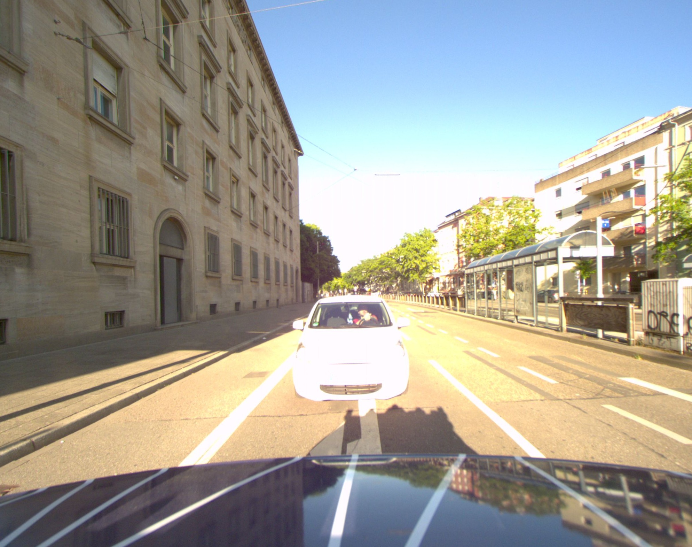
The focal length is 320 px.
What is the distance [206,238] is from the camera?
15943 millimetres

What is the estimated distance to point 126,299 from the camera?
1038cm

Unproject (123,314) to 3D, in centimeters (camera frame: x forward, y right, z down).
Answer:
(1023, -705, 133)

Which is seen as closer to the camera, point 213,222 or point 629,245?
point 213,222

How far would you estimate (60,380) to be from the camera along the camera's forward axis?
5.97 meters

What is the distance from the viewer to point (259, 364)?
7643 mm

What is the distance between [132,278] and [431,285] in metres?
69.0

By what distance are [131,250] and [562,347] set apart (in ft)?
43.8

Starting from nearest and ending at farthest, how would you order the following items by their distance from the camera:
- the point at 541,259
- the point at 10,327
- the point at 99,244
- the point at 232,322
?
the point at 10,327, the point at 99,244, the point at 541,259, the point at 232,322

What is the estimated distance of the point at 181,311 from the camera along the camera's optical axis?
14.2 m

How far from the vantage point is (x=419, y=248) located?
209 feet

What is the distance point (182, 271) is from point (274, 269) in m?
14.4

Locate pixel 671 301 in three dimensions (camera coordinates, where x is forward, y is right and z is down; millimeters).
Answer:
(5957, 6356, 550)

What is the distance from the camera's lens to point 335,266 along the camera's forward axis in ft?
201

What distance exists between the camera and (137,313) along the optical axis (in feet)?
35.6

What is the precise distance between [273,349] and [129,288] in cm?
527

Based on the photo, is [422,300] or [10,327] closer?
[10,327]

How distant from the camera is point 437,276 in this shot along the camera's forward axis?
70744mm

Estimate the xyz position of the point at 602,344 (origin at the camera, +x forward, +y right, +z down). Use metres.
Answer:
(7.61, 6.42, 1.79)

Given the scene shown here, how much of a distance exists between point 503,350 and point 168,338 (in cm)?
1059

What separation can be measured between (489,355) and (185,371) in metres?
6.95

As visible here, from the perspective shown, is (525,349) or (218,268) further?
(218,268)

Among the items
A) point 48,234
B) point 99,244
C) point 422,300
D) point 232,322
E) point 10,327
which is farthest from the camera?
point 422,300
